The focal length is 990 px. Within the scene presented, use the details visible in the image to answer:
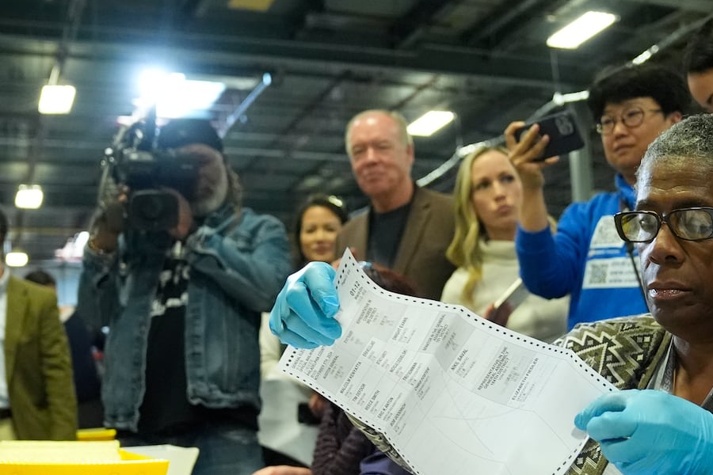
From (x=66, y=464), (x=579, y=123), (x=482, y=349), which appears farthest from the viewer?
(x=579, y=123)

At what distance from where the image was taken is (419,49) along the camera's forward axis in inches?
338

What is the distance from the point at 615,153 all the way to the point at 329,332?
1.11m

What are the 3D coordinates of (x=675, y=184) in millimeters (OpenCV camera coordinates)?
(399, -66, 1235)

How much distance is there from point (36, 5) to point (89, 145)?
364 cm

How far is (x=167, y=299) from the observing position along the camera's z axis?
2.40 metres

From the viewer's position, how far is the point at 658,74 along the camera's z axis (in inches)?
83.2

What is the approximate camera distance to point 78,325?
4.67 metres

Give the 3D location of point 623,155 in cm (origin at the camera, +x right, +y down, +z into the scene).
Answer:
(56, -17, 209)

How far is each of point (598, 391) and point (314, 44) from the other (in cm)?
741

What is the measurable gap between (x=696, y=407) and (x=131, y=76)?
862cm

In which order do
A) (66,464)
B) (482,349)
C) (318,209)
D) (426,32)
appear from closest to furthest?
(482,349) → (66,464) → (318,209) → (426,32)

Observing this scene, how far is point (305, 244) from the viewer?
3242mm

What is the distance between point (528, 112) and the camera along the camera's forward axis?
1017 centimetres

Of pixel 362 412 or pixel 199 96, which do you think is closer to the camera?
pixel 362 412

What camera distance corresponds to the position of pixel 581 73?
29.4 ft

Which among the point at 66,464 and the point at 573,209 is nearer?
the point at 66,464

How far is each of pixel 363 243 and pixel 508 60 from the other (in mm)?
6256

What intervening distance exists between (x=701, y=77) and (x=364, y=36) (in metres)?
6.80

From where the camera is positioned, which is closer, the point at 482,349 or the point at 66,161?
the point at 482,349

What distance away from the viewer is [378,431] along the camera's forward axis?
1.16m

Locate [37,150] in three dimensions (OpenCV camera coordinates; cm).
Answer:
(-355, -96, 1128)

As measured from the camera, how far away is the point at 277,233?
242cm
